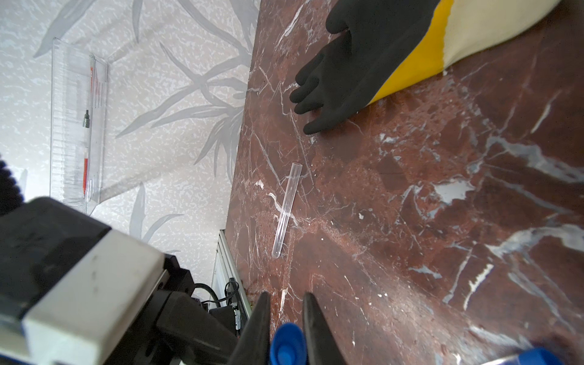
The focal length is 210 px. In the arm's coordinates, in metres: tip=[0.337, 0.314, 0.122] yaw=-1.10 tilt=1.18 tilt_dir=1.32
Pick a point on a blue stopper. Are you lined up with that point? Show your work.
Blue stopper: at (289, 342)
Where the gripper would land, going straight down: (286, 300)
Error right in the image ≈ 0.012 m
Error up in the image ≈ -0.009 m
Image right, in the arm's axes = (cos(yaw), sin(yaw)) = (cos(-1.10), sin(-1.10)) = (0.454, -0.891)
Image up, in the arm's axes = (-sin(yaw), cos(yaw)) = (0.891, 0.454)
Move = error right * image right + error up * image up = 0.012 * (0.454, -0.891) + (-0.009) * (0.891, 0.454) = (-0.003, -0.015) m
New position = tip + move = (0.337, 0.314) + (-0.003, -0.015) = (0.334, 0.299) m
Length of the move = sqrt((-0.003)^2 + (-0.015)^2) = 0.015 m
Lined up (within 0.02 m)? 0.015 < 0.02, so yes
